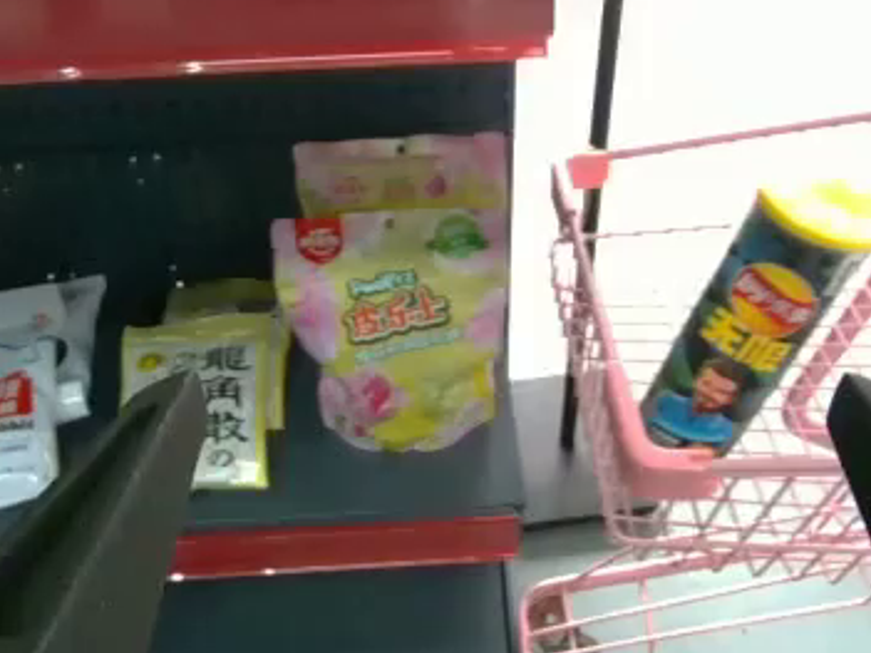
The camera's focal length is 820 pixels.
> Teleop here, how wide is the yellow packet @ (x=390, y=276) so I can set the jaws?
approximately 6.2 in
